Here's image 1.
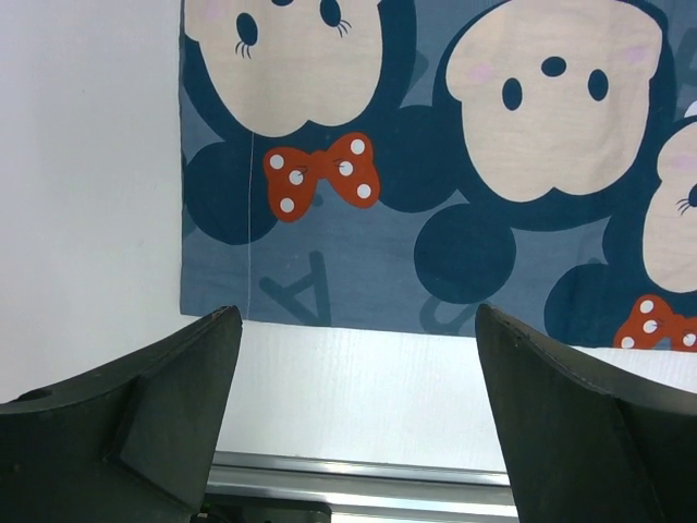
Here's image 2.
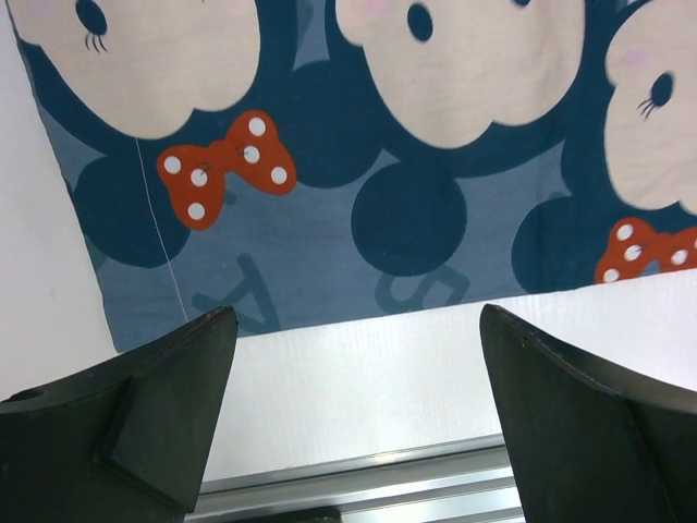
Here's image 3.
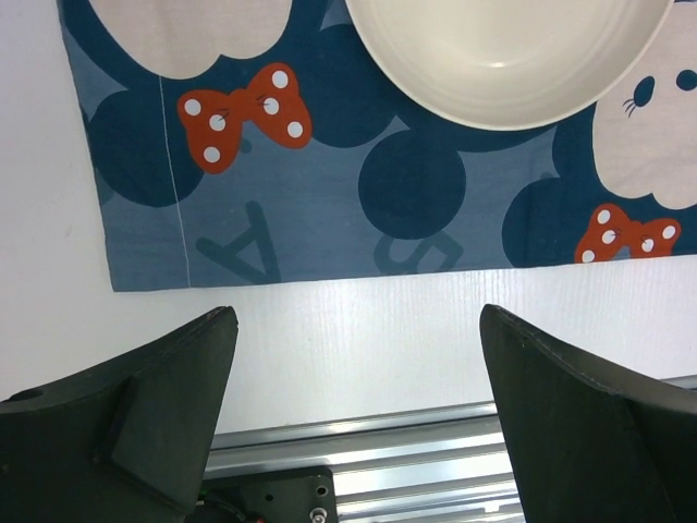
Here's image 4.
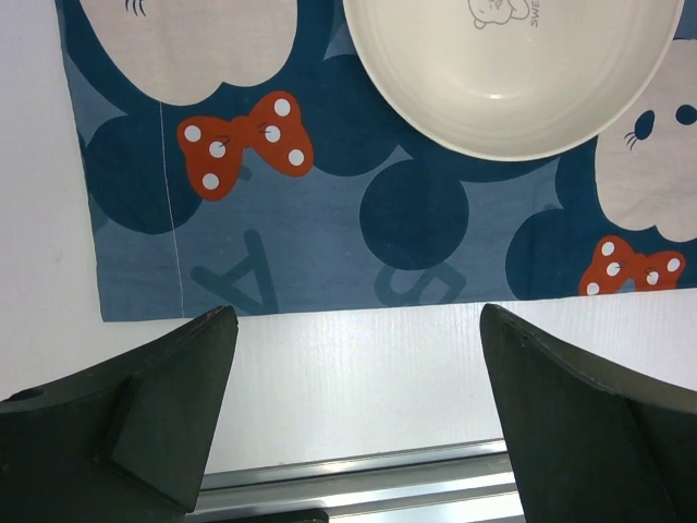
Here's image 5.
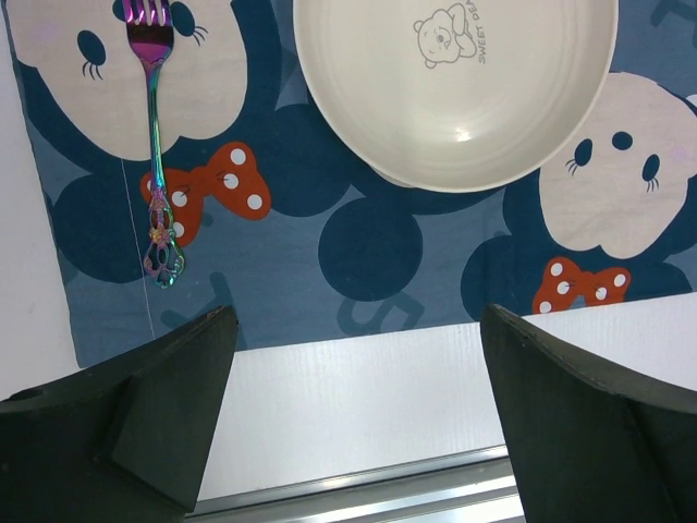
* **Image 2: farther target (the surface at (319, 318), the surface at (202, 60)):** the surface at (319, 318)
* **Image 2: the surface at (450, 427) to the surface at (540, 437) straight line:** 0.23 m
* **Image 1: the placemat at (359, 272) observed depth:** 0.30 m
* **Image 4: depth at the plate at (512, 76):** 0.27 m
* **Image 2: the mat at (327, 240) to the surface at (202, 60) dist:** 0.12 m
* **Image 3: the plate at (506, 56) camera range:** 0.27 m
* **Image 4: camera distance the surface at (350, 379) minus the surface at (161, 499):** 0.20 m
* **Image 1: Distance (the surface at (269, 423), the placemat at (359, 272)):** 0.14 m
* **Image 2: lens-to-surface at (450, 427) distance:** 0.31 m
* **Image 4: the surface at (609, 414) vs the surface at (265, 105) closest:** the surface at (609, 414)
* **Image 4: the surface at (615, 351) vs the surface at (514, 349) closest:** the surface at (514, 349)
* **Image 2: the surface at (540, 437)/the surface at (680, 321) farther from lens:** the surface at (680, 321)
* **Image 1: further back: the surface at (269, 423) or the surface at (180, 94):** the surface at (269, 423)
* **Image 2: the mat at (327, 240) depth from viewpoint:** 0.27 m
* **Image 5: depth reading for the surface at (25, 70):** 0.25 m
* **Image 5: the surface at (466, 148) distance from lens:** 0.29 m
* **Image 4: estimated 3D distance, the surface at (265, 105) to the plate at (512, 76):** 0.16 m
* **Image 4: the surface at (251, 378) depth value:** 0.29 m
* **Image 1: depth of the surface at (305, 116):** 0.28 m
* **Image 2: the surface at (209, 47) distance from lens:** 0.23 m
